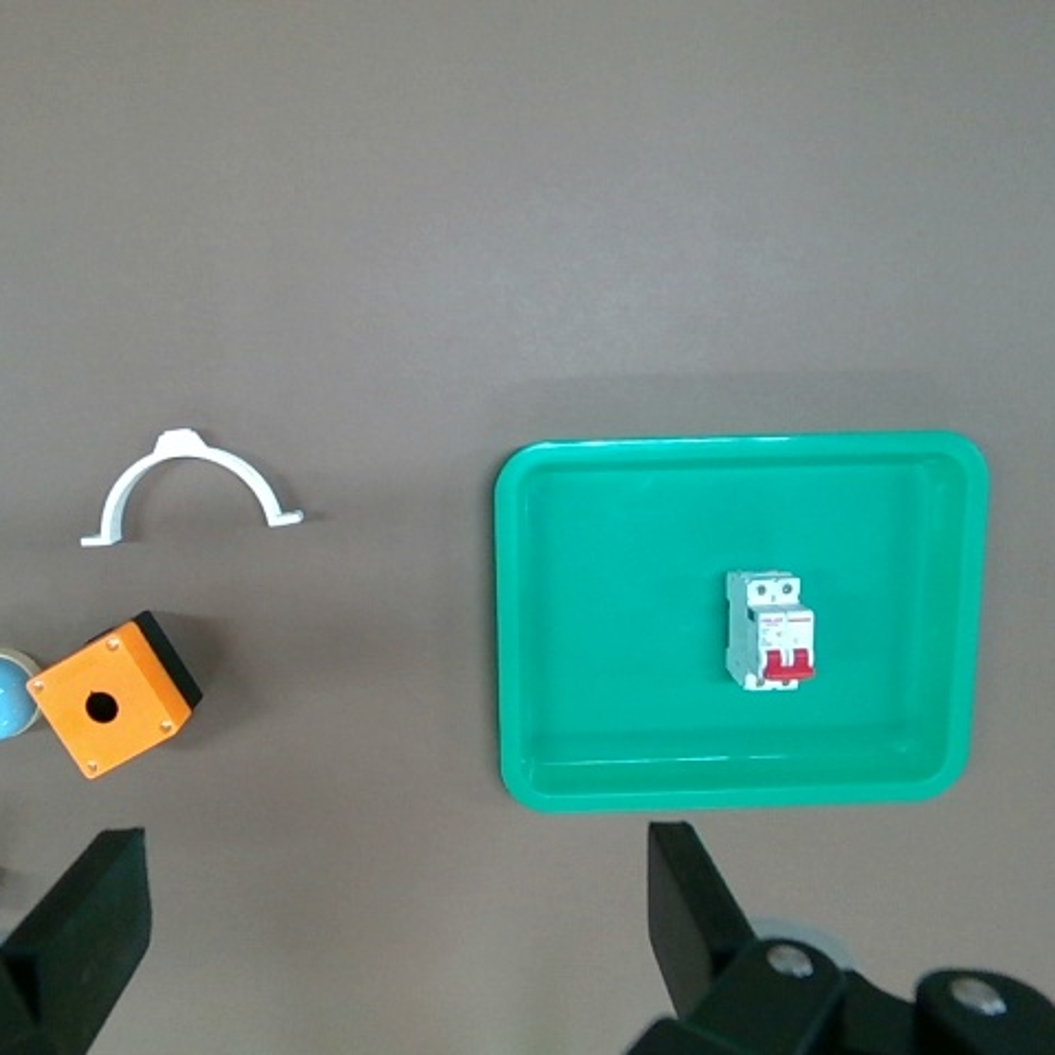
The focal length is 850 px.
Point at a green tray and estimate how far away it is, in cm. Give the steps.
Position in the image: (539, 662)
Opposite edges: (497, 630), (978, 616)
Apparent size = √((978 − 497)² + (630 − 616)²) = 481 px
Actual size ≈ 33.0 cm
Distance = focal length × actual size / apparent size = 850 × 33.0 / 481 = 58.3 cm
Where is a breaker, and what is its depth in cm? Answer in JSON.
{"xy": [770, 629], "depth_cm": 54.6}
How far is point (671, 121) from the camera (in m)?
0.55
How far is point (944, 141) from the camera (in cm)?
55.4
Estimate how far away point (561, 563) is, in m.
0.60
